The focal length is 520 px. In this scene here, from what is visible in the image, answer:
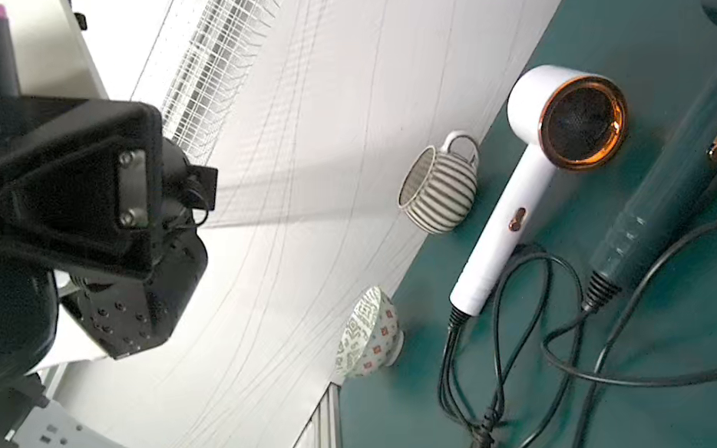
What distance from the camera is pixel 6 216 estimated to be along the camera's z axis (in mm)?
163

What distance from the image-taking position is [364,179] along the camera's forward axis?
79.1cm

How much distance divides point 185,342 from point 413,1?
1.946 feet

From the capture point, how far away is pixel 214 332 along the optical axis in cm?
83.0

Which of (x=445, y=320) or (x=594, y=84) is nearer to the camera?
(x=594, y=84)

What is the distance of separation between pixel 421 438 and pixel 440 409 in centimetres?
3.8

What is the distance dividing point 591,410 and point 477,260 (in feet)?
0.666

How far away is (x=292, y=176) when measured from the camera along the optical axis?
0.780m

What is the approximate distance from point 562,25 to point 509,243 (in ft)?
1.067

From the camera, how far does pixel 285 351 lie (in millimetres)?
850

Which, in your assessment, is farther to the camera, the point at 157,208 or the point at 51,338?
the point at 157,208

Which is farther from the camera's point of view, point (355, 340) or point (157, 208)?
point (355, 340)

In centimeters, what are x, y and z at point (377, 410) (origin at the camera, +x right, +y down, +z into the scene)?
(2.5, 21.4, 62.3)

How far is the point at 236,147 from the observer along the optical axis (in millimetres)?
762

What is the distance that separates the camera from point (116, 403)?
84.6 cm

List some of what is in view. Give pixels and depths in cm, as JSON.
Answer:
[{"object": "white dryer", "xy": [523, 196], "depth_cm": 48.6}]

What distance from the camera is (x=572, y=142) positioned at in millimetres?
451

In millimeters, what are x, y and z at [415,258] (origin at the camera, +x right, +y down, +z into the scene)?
(86, 47, 745)
